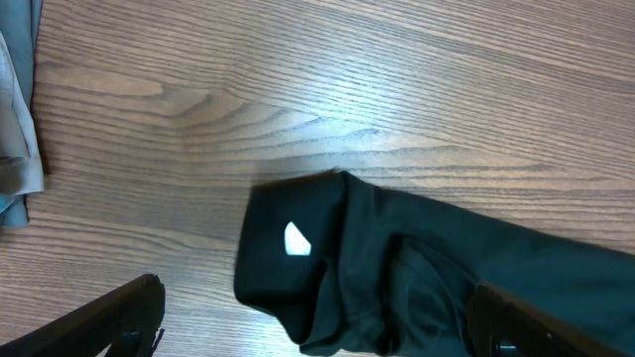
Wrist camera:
sideways + vertical offset from gripper axis to the fabric at 371,296
Answer in inches.
2.0 right and 6.7 down
What move in the plane at right angles to the fingers makes the tool tip face the cloth at 21,38 head-on? Answer in inches.
8.8 left and 2.4 up
Tell me whether the jaws would still fall short of the fabric at 371,296 once pushed 3 in along their axis.
yes
Still short of the cloth at 21,38 after the jaws advance 20 in straight ahead?
no
